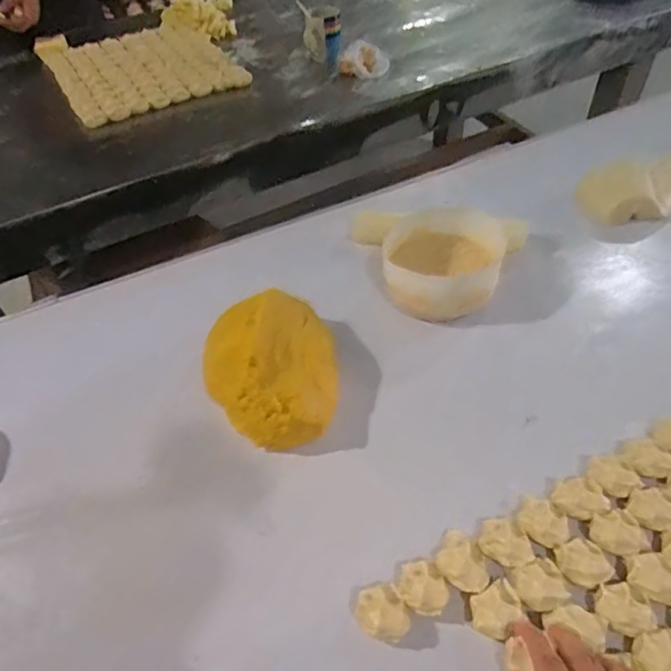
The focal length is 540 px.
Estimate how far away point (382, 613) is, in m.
0.497
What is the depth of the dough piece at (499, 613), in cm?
51.1
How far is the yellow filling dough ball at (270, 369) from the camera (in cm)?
68.0
